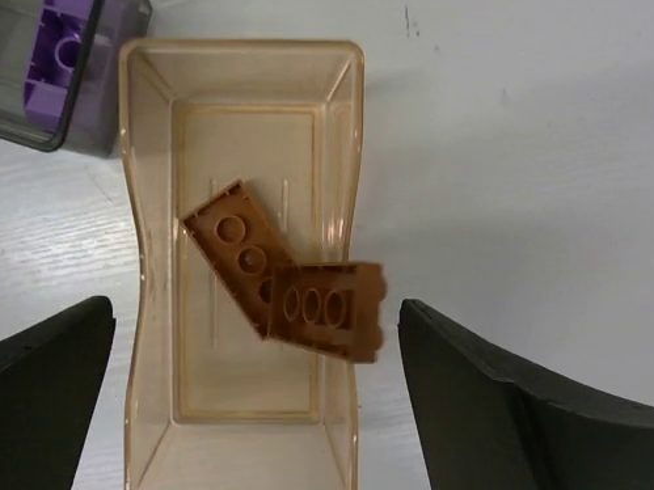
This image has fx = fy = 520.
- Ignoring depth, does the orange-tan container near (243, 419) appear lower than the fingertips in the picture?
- yes
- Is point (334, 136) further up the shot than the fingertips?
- yes
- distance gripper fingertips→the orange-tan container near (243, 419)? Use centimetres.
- 10.8 cm
